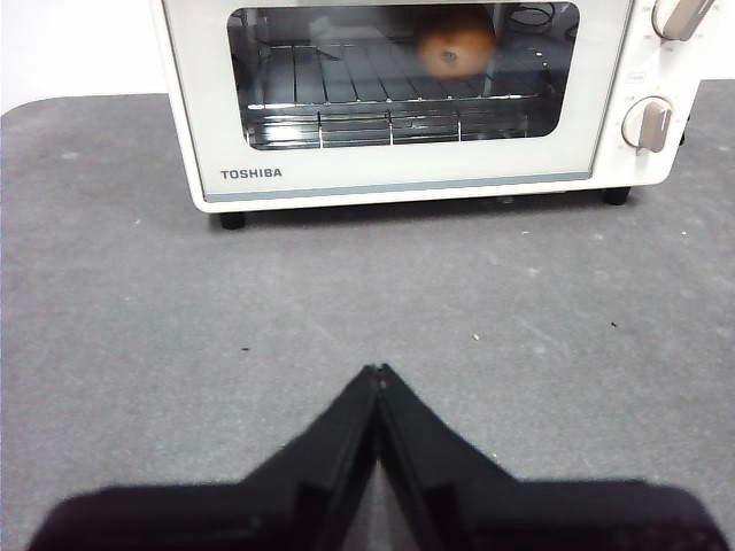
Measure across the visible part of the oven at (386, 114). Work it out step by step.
True size ≈ 35.6 cm
Edge pixels: (173, 114), (689, 114)
Size in the image = 689 - 173 = 516 px
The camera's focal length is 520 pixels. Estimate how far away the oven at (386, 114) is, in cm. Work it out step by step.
Depth = focal length · true size / size in the image = 520 · 35.6 / 516 = 35.9 cm
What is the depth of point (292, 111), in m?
0.349
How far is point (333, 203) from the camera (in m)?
0.384
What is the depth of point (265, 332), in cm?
31.0
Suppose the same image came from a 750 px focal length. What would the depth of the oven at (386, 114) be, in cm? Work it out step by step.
Depth = focal length · true size / size in the image = 750 · 35.6 / 516 = 51.7 cm
